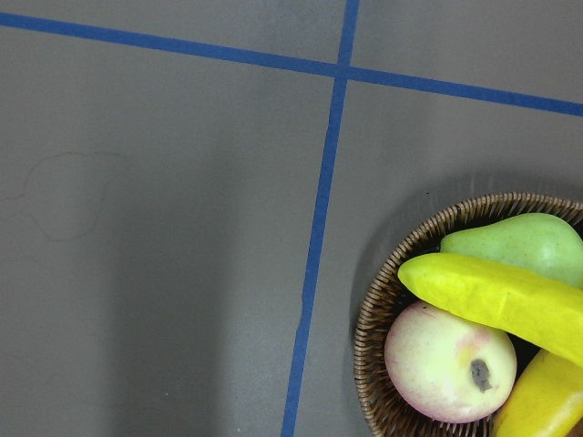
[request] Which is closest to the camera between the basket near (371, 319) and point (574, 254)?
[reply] Looks like point (574, 254).
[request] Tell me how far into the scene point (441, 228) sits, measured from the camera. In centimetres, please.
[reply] 29.9cm or so.
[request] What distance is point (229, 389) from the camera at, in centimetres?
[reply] The camera is 33.4cm from point (229, 389).
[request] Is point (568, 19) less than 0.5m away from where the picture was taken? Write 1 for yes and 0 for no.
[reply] 1
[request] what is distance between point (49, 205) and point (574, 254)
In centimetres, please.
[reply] My estimate is 36.9cm.
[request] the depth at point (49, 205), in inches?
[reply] The camera is 12.8in from point (49, 205).
